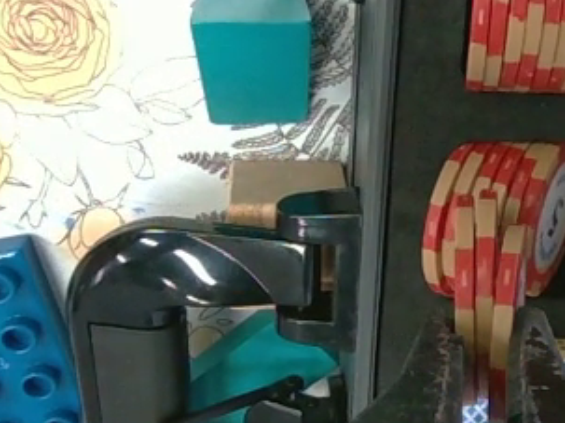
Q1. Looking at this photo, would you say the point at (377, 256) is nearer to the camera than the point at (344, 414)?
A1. Yes

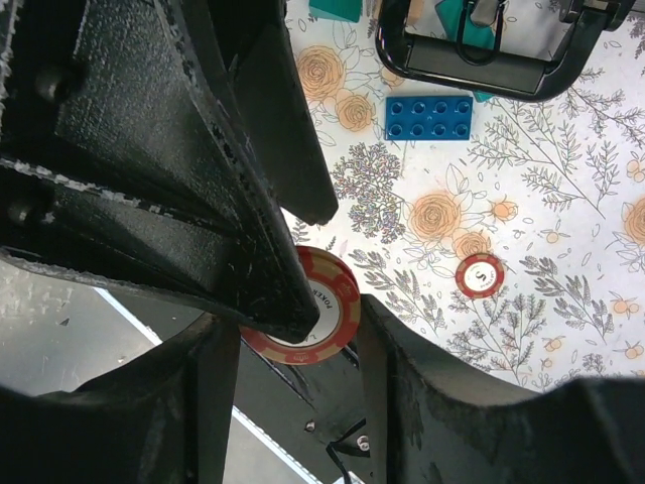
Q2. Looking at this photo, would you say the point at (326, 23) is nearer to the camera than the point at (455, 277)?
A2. Yes

